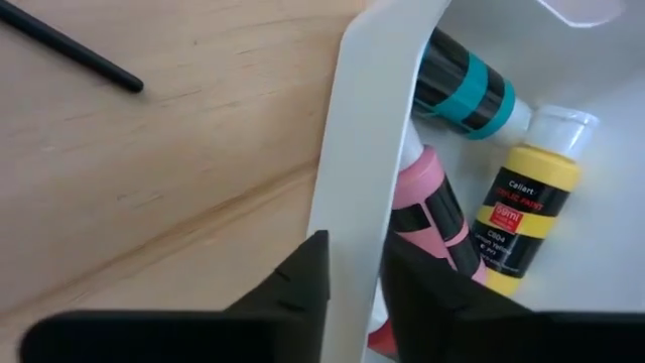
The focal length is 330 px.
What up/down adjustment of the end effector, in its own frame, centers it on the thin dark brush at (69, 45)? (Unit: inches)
2.4 in up.
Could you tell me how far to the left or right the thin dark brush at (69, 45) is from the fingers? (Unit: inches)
3.5 in to the left.
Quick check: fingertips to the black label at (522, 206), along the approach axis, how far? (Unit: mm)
51 mm.
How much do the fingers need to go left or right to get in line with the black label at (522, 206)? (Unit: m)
0.087 m to the right.
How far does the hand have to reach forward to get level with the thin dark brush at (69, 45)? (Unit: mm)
10 mm.
